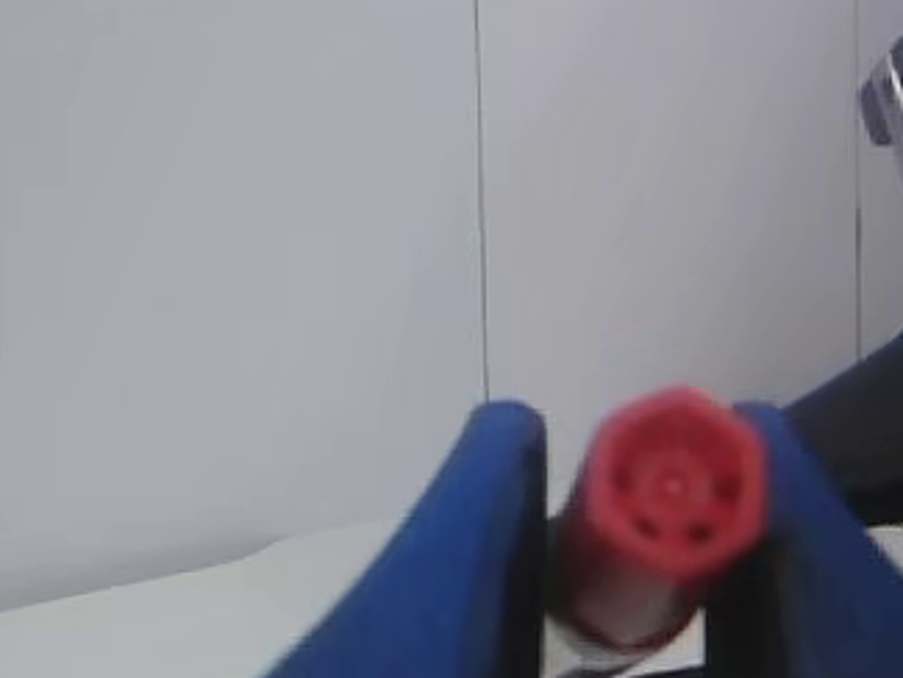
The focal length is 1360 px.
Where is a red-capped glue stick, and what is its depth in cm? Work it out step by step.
Pixel: (665, 507)
Edges: (582, 474), (709, 582)
Size in pixels = √((709 − 582)² + (582 − 474)²) = 167 px
Real size ≈ 1.1 cm
Depth = focal length × real size ÷ size in pixels = 1360 × 1.1 ÷ 167 = 9.0 cm
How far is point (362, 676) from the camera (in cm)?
7.7
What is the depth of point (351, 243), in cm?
105.7
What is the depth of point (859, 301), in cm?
133.2
